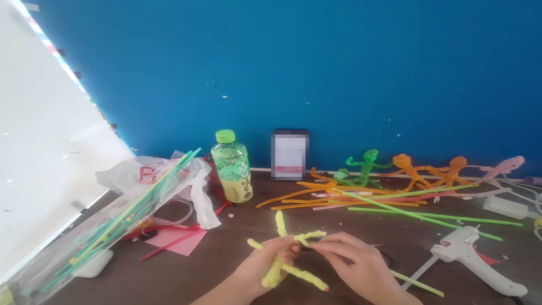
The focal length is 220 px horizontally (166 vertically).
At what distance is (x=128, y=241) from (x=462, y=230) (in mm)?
594

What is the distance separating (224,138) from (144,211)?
0.231 m

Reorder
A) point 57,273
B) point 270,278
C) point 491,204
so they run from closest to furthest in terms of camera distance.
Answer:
point 270,278 → point 57,273 → point 491,204

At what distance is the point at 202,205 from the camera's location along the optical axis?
14.79 inches

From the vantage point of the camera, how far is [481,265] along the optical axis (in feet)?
1.049

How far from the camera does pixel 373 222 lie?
0.417 m

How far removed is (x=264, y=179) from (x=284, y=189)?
6.0 cm

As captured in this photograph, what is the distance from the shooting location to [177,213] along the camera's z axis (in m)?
0.458

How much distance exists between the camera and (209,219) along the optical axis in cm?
37.3

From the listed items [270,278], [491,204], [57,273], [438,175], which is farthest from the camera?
[438,175]

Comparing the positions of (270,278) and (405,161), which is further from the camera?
(405,161)

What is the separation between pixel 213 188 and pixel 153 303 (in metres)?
0.279

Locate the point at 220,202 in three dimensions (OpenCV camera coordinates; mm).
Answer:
(-111, 144, 470)

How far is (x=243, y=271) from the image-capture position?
0.922ft

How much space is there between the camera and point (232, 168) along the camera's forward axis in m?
0.387

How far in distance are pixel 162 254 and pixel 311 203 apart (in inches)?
12.00

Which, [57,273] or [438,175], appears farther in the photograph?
[438,175]

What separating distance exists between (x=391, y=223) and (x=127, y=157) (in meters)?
0.625

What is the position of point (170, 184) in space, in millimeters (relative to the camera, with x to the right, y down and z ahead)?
(-193, 82, 417)

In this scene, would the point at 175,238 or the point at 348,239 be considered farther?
the point at 175,238

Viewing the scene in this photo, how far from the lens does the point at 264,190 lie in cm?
50.4

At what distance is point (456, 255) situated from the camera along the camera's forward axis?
0.335 meters

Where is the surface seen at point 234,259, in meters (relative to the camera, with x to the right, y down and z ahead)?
(-0.061, 0.236, 0.347)
